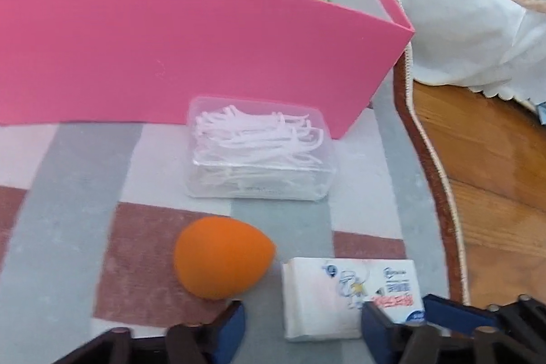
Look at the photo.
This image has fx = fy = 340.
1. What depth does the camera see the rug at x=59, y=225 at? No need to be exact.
15 cm
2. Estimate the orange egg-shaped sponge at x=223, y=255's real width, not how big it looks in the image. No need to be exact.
4 cm
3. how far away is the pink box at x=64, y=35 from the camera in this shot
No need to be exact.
13 cm
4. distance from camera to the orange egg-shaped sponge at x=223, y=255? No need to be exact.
15 cm
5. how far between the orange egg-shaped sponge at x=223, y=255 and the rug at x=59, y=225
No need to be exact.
10 cm
